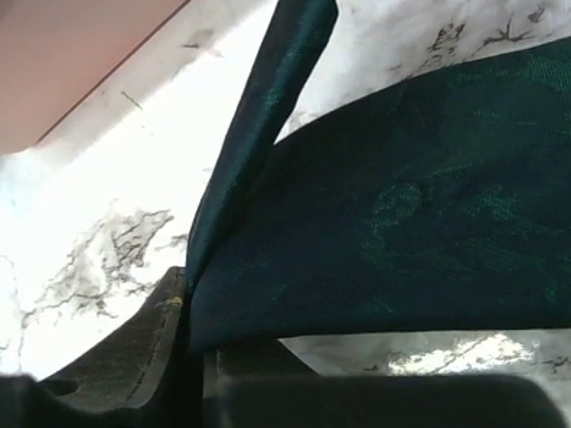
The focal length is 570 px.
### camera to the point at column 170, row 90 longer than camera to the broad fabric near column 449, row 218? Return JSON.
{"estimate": true}

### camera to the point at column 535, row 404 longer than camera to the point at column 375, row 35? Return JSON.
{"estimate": false}

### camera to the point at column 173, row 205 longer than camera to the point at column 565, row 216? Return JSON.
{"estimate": true}

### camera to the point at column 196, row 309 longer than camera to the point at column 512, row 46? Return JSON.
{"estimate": false}

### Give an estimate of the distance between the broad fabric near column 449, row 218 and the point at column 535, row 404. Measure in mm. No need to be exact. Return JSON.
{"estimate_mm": 105}

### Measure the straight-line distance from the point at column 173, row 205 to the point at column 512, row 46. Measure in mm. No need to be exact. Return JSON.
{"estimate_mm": 128}

